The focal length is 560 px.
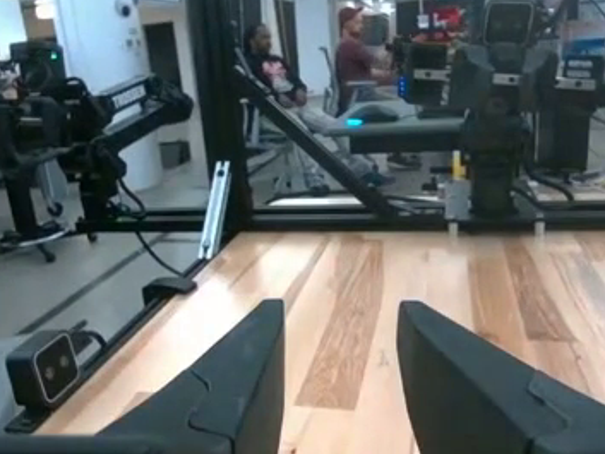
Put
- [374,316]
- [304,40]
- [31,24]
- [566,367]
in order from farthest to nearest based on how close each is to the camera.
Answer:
1. [31,24]
2. [304,40]
3. [374,316]
4. [566,367]

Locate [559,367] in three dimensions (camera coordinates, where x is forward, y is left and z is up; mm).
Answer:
(438, -200, -109)

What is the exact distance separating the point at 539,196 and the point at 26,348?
66.4 centimetres

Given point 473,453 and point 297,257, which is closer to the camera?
point 473,453

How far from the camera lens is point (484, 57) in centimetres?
55.4

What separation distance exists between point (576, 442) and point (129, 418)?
0.156ft

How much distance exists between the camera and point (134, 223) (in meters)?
0.878

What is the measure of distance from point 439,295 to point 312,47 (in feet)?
13.307

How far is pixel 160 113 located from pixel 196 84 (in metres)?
0.166

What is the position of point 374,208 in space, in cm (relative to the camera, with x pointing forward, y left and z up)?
(78.8, -10.1, 2.7)

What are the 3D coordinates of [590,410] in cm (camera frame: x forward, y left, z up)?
(6.4, -3.3, -2.1)

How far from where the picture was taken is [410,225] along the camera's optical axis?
775 millimetres

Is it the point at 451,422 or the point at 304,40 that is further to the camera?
the point at 304,40

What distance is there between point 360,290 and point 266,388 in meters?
0.536

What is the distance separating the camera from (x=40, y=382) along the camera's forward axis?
0.420 meters

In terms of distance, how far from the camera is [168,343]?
52.5 cm

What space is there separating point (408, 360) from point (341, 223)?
0.707m

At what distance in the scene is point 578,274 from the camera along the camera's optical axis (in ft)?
1.956

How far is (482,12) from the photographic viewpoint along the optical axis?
23.00 inches

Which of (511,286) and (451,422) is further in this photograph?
(511,286)

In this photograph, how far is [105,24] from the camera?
381.4cm

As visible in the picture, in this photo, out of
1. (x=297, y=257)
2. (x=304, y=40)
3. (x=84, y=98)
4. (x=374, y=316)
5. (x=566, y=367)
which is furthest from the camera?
(x=304, y=40)

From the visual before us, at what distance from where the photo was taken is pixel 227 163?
802 mm
